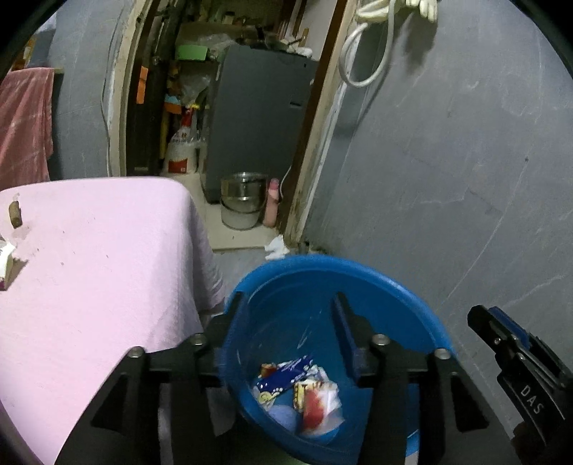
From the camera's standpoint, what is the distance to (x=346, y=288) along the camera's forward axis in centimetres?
31.4

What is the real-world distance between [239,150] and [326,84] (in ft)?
1.79

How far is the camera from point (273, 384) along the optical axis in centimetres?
33.7

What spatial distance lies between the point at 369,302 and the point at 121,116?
2.655 feet

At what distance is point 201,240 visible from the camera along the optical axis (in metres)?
0.28

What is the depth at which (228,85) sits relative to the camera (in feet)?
2.56

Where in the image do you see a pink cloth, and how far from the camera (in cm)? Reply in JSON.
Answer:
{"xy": [107, 268], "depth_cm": 10.7}

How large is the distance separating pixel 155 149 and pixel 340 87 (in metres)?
1.22

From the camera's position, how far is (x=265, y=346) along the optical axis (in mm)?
344

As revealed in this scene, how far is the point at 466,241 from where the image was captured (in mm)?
387

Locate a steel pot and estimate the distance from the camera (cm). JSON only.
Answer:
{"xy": [244, 188], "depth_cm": 89.8}

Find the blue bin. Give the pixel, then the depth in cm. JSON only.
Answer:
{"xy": [358, 275], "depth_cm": 30.2}

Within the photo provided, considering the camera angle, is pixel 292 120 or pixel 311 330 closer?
pixel 311 330

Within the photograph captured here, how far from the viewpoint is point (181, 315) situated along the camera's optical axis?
4.47 inches

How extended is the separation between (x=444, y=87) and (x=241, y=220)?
3.076 feet

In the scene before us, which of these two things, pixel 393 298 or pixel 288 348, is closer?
pixel 393 298

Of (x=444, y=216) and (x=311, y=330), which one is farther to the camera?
(x=444, y=216)

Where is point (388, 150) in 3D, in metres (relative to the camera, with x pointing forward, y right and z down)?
(0.600, 0.316, -0.288)

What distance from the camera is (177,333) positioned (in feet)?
0.33

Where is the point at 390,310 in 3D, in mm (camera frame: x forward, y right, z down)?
(287, 150, 102)
